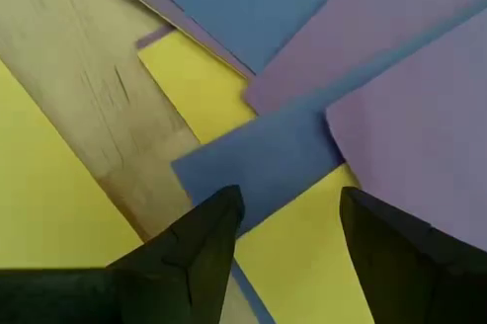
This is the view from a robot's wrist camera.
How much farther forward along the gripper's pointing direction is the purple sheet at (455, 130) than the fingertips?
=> Something like 2.7 cm.
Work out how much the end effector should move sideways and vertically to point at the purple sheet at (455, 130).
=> Roughly 6.8 cm to the right and 1.7 cm up.
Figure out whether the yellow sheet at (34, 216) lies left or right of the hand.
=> Left.
